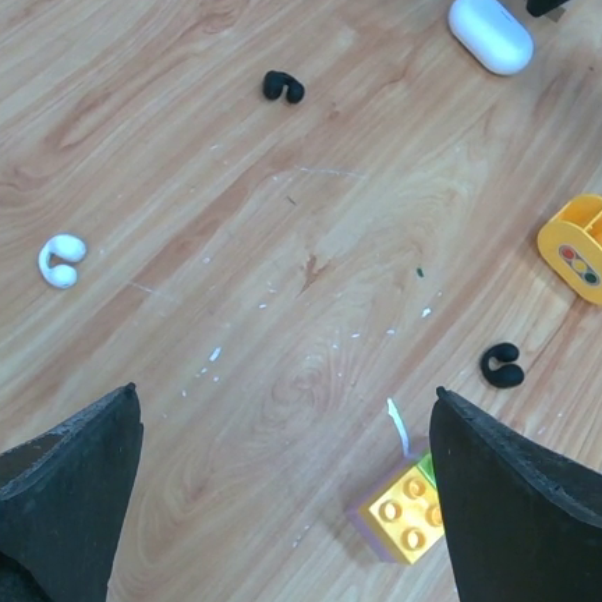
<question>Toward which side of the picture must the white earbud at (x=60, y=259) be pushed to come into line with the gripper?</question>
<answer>Right.</answer>
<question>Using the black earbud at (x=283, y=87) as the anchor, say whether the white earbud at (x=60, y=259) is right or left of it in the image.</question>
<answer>Left.</answer>
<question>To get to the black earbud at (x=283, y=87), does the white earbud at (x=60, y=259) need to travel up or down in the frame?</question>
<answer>Up.</answer>
